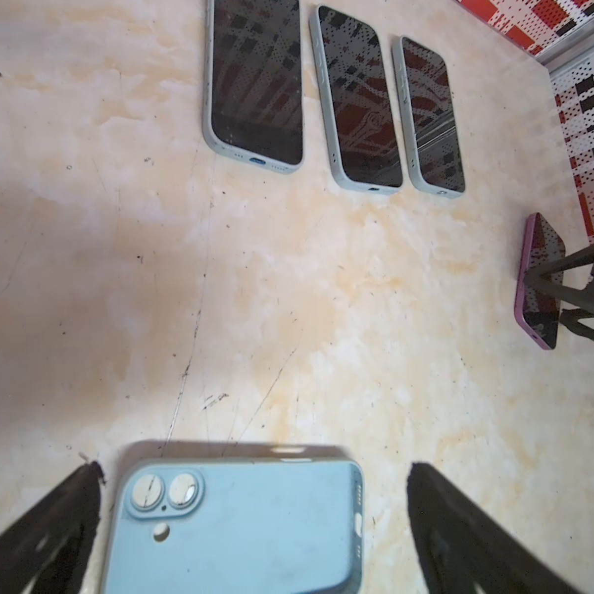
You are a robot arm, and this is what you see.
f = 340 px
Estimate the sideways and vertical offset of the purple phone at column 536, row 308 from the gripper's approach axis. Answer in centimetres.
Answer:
Right by 30.9 centimetres, down by 8.9 centimetres.
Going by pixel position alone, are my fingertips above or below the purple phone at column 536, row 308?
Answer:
Below.
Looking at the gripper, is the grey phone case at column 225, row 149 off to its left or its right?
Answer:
Left.
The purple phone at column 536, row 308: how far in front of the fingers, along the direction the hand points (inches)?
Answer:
Roughly 10.0 inches.
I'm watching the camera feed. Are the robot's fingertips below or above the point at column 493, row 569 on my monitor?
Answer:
Above.
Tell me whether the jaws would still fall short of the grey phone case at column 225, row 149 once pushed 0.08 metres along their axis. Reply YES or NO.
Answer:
YES.
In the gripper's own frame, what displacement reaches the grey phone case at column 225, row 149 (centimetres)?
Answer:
Left by 1.6 centimetres, up by 6.9 centimetres, forward by 16.7 centimetres.
